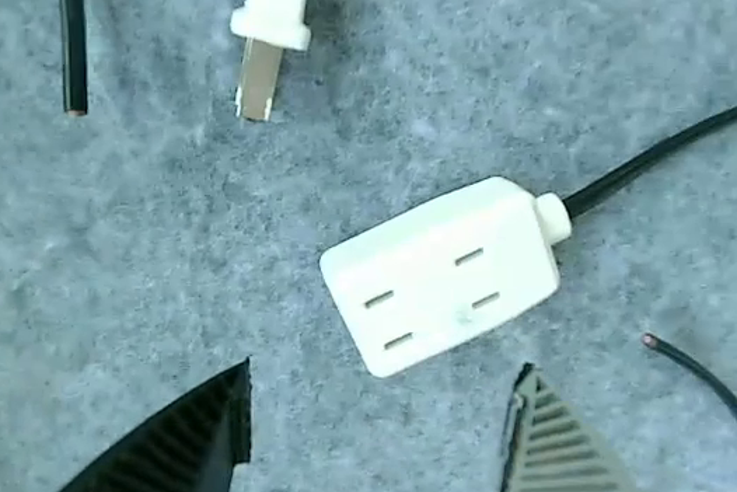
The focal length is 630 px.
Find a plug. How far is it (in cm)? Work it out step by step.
Location: (464, 261)
Endpoints: (345, 320), (567, 213)
Apparent size = √((567 - 345)² + (320 - 213)²) = 246 px
True size ≈ 5.6 cm
Distance = focal length · true size / apparent size = 630 · 5.6 / 246 = 14.3 cm
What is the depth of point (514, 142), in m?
0.149
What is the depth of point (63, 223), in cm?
15.7
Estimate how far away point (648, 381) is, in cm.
17.8
